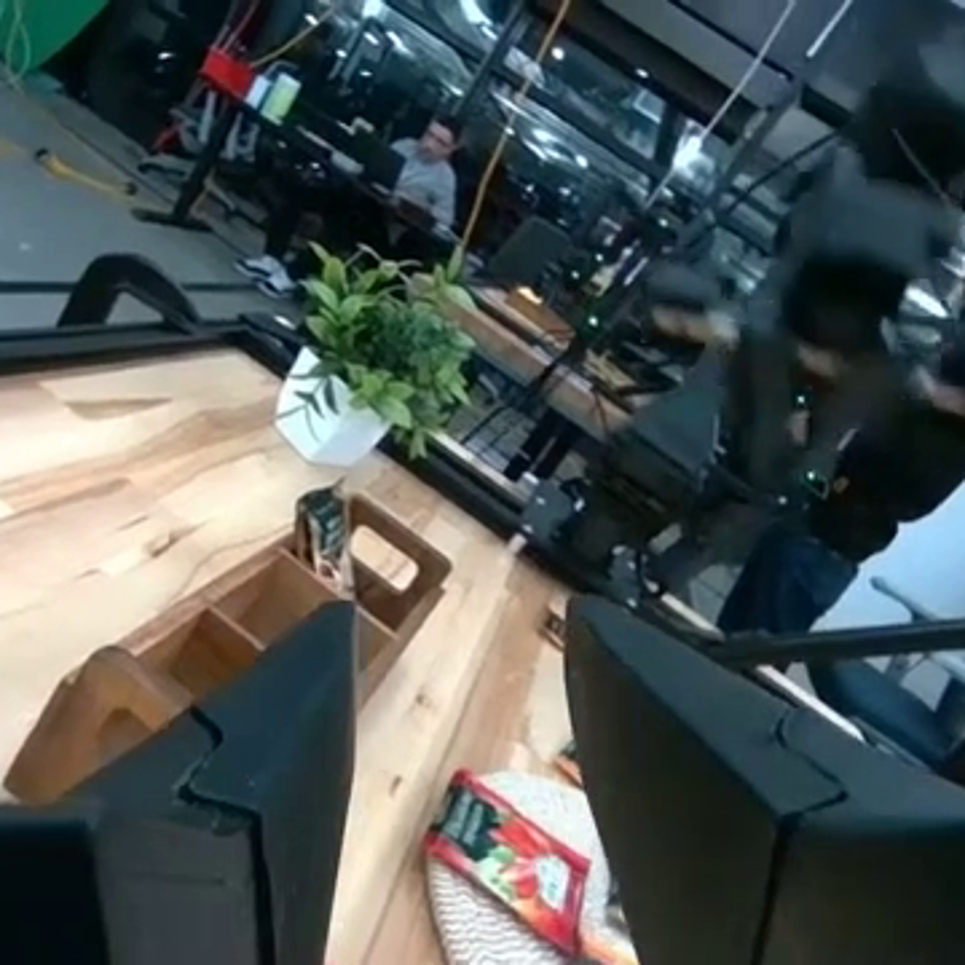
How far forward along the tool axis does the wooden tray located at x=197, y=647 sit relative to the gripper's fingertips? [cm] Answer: around 20.1 cm
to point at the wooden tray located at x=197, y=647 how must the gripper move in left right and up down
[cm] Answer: 8.5 cm to the left / 11.6 cm down
